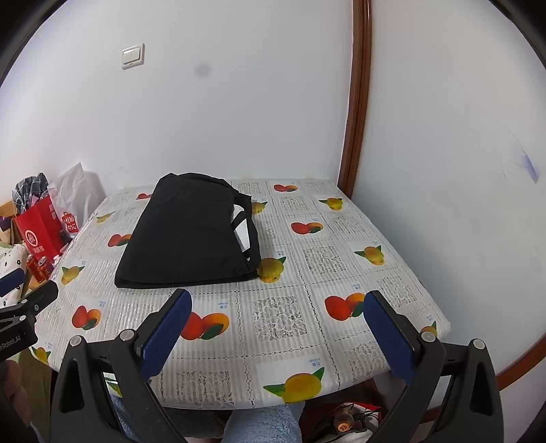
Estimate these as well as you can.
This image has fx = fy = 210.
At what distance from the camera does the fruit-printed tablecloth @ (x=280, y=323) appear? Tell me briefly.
The fruit-printed tablecloth @ (x=280, y=323) has a depth from the camera of 31.3 centimeters.
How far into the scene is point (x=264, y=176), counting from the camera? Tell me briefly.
Measured from the camera, point (x=264, y=176) is 79.1 centimeters away.
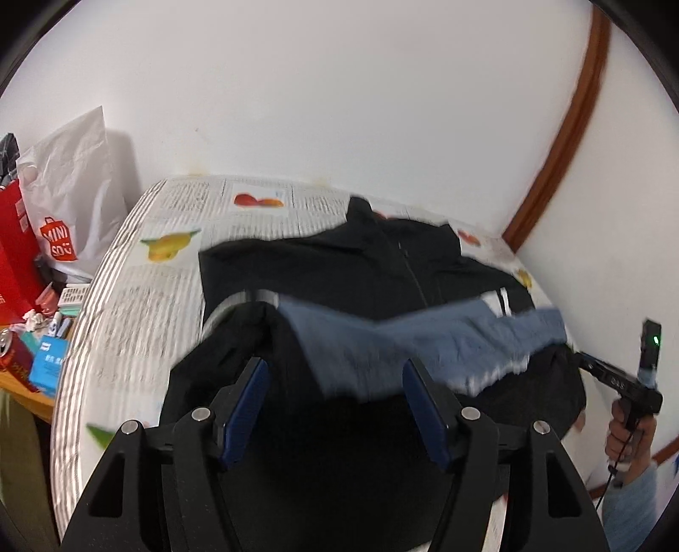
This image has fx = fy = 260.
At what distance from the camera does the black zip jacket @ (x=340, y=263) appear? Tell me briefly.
The black zip jacket @ (x=340, y=263) has a depth from the camera of 33.3 centimeters.
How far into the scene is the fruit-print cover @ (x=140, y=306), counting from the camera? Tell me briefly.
Measured from the camera, the fruit-print cover @ (x=140, y=306) is 21.5 centimeters away.
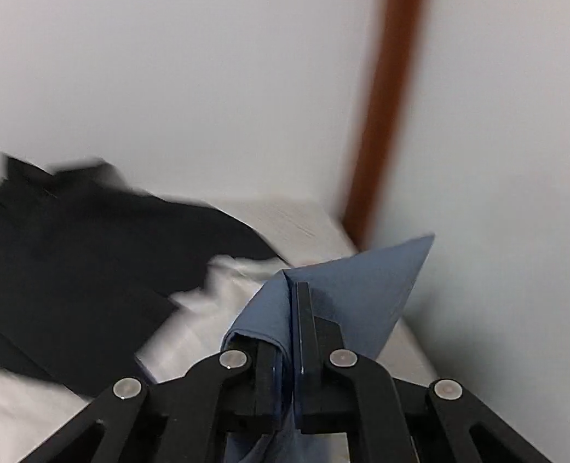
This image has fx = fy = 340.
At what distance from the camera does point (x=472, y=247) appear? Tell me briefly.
Point (x=472, y=247) has a depth from the camera of 37.6 centimeters.
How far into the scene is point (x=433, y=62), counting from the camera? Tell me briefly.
Measured from the camera, point (x=433, y=62) is 40.4 centimeters away.
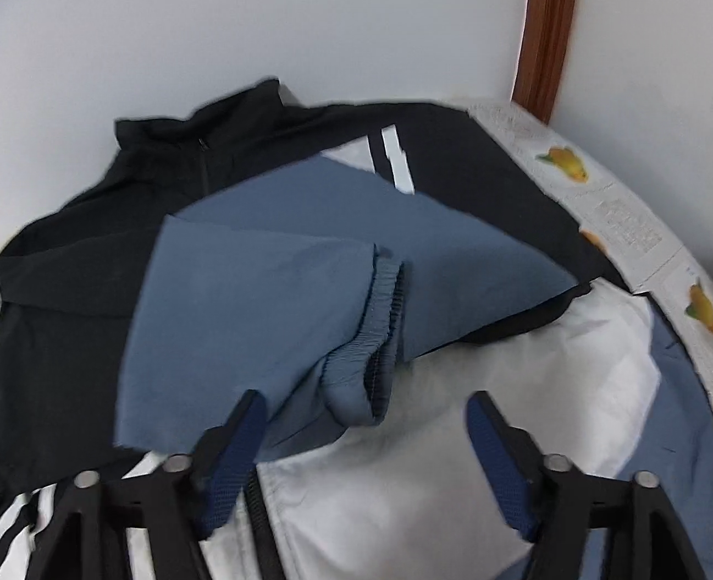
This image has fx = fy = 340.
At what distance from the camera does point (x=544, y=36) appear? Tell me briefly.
Point (x=544, y=36) has a depth from the camera of 32.5 centimeters.
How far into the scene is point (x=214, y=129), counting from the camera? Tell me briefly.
Measured from the camera, point (x=214, y=129) is 34.0 centimeters away.
